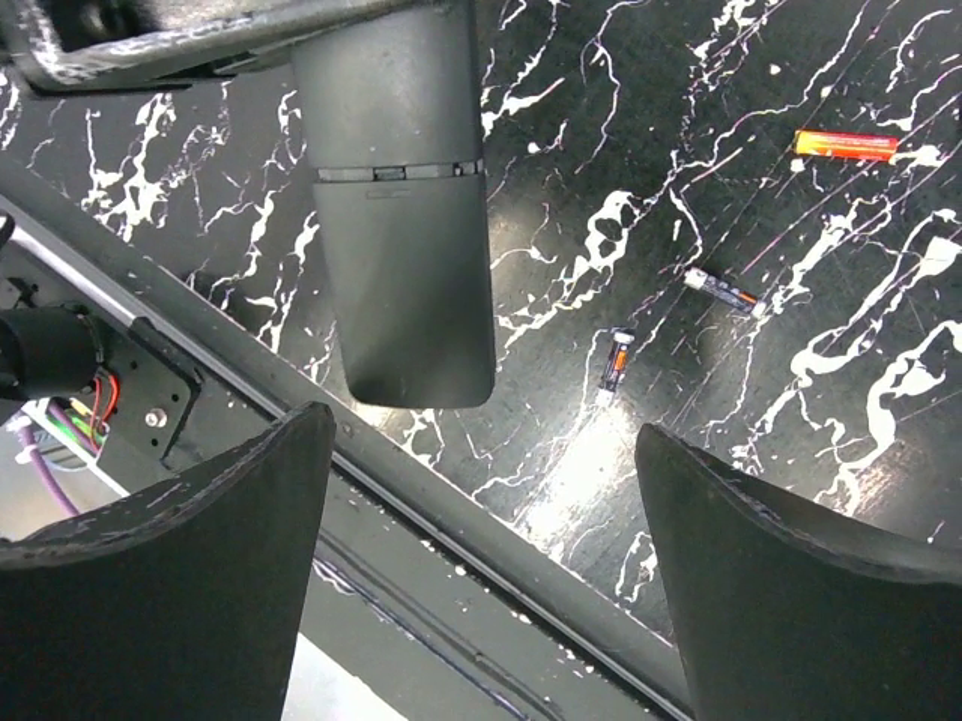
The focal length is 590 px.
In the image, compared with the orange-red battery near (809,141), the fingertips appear lower.
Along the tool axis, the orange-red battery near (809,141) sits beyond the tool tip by 185 mm.
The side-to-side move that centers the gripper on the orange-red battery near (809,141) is 160 mm to the right.
